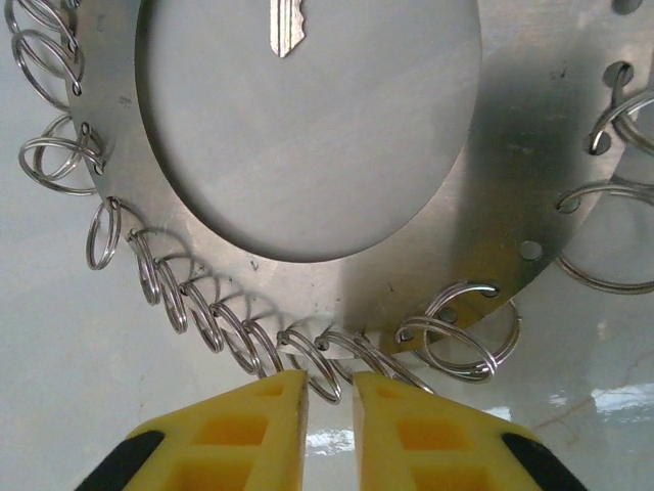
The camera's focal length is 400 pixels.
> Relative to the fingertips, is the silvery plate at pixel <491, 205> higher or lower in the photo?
Higher
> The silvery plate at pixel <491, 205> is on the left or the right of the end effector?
Right
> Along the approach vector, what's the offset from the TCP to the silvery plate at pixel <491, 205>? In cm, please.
Approximately 1 centimeter
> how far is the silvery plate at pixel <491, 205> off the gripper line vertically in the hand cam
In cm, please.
Up by 4 centimeters
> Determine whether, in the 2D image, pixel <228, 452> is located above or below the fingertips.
Below
